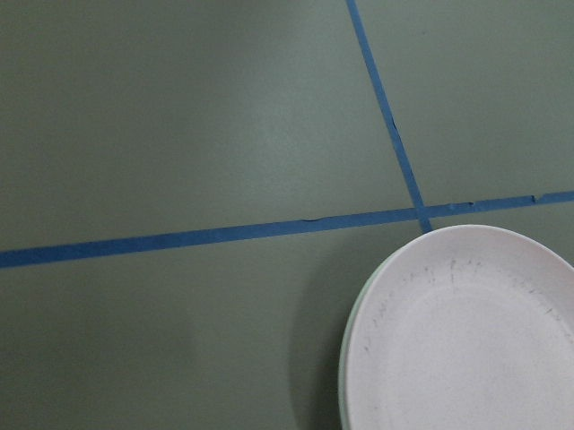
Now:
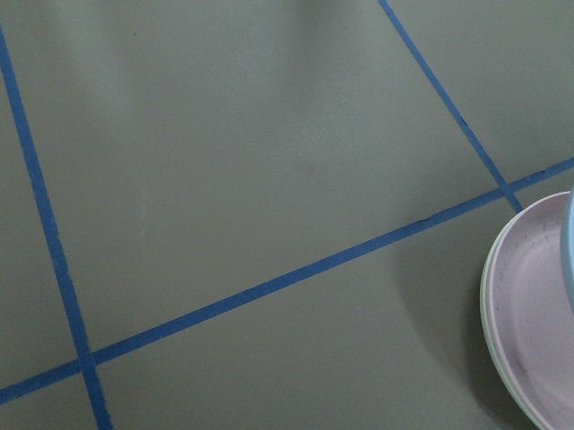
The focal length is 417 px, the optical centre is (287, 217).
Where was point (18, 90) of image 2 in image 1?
out of view
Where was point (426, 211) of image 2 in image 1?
[317, 212]
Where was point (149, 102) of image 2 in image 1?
out of view
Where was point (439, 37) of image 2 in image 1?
[392, 30]
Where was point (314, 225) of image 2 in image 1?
[166, 191]
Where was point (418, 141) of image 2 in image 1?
[333, 130]
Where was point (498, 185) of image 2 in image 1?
[413, 205]
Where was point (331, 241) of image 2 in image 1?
[182, 216]
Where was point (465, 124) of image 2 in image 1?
[395, 128]
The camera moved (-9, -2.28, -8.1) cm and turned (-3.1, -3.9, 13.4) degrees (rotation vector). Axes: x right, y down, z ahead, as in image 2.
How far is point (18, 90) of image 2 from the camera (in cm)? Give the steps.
In image 1: out of view, so can't triangulate
Estimated depth ≈ 37.2 cm
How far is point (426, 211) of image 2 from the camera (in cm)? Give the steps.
In image 1: (317, 212)
Lens distortion: small
With the camera's turn undone = (317, 212) rotated by (3.1, 3.9, -13.4) degrees = (341, 179)
Shift in x = 341 - 426 = -85 px
Pixels from centre = 341 - 287 = 54 px
Depth = (focal length · move right - pixels from centre · move ahead) / shift = (417 · (-9) - 54 · (-8.1)) / (-85) = (-3753 - (-437.4)) / (-85) = -3315.6 / (-85) = 39.0 cm
